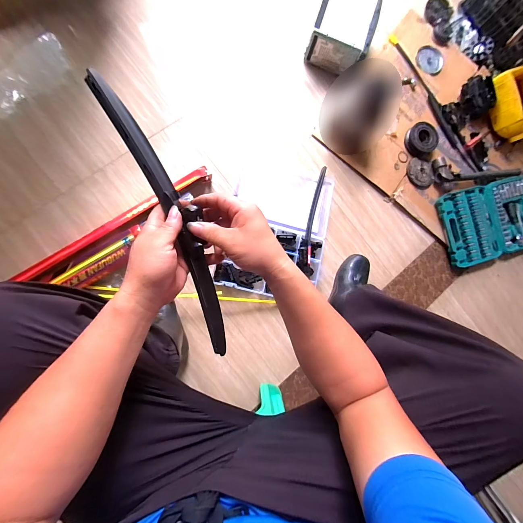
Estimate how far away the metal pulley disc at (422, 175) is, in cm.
84.6
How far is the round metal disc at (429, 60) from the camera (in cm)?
89.3
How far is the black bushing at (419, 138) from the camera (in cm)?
84.1
